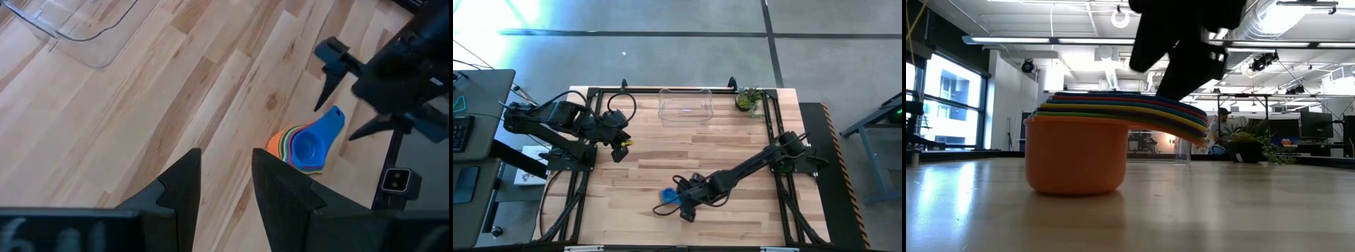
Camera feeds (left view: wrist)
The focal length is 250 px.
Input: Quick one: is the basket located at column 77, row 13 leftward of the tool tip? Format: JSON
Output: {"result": true}
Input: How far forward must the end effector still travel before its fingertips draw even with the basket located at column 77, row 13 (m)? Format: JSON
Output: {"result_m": 0.359}
